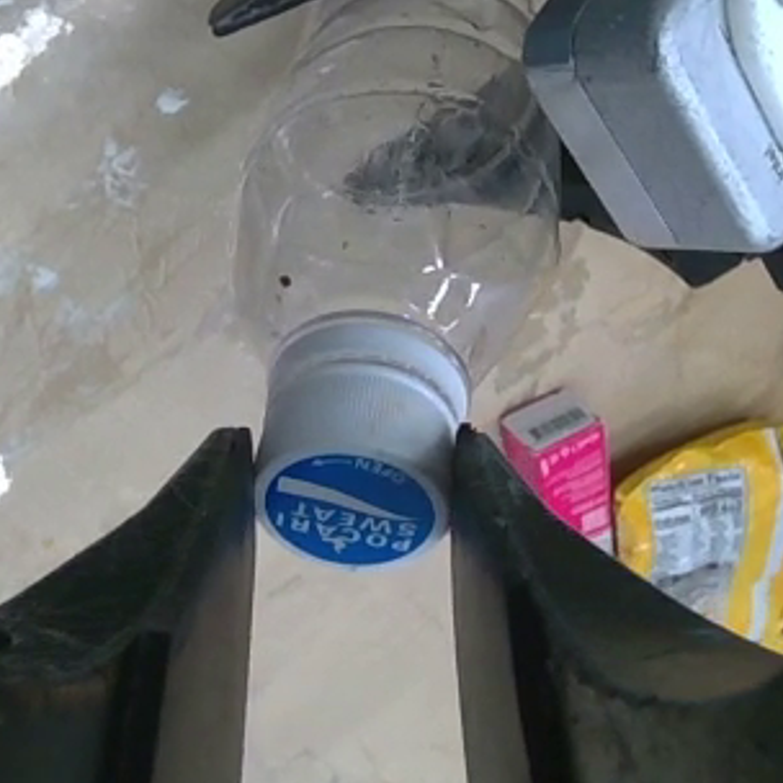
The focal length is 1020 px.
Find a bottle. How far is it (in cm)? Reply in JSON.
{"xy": [397, 248], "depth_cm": 16.4}
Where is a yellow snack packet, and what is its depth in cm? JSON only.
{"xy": [735, 521], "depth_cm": 51.4}
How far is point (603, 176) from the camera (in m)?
0.145
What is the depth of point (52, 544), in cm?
41.1
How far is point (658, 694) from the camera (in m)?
0.042
